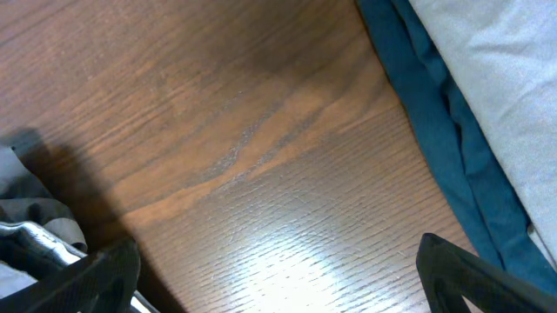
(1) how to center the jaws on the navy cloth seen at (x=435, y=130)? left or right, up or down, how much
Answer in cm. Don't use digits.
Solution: right eleven centimetres; up one centimetre
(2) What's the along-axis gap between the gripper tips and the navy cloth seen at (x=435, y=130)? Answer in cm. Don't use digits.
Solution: eleven centimetres
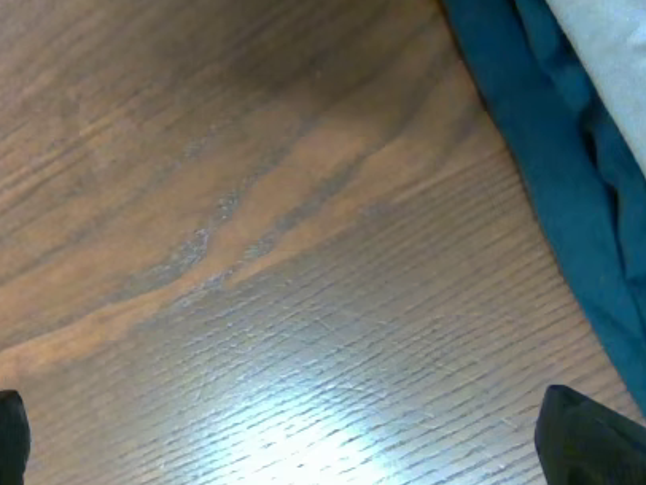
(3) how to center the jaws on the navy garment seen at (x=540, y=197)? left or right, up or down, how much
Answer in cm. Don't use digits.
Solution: right ten centimetres; up zero centimetres
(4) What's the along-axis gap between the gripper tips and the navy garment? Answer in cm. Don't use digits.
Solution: twelve centimetres
